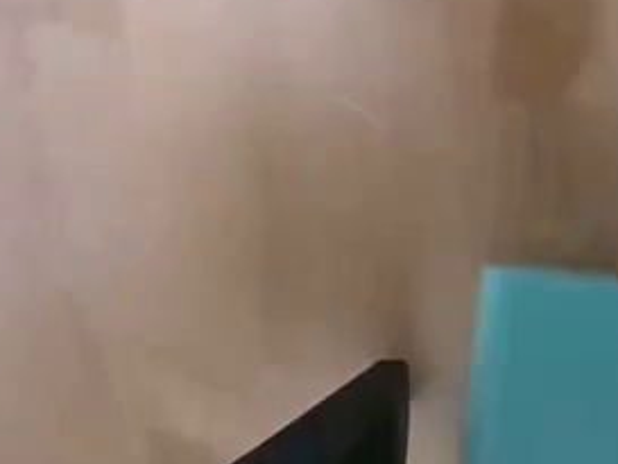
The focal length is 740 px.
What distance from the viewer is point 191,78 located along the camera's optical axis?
10.1cm

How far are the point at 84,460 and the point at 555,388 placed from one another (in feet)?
0.257

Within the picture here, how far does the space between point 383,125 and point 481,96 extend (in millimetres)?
13

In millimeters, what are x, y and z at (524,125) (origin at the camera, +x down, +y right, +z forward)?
(-14, 28, 94)

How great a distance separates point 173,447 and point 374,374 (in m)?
0.042

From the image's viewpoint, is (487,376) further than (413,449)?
No

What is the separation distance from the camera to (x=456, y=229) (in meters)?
0.101

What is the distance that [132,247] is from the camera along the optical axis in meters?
0.112

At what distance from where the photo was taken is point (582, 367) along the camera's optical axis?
9.0 cm

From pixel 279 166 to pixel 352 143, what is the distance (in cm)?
1.0

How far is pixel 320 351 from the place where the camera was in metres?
0.112

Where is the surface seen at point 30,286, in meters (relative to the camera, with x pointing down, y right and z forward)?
(0.008, -0.039, 0.117)

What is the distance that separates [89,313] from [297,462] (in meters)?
0.054

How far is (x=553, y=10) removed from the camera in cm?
8.8

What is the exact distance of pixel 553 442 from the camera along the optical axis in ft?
0.311

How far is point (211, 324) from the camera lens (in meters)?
0.114

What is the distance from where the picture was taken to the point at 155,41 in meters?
0.101

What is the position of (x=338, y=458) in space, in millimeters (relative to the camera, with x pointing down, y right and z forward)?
(23, 3, 75)

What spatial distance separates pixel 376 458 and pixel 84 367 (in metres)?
0.054
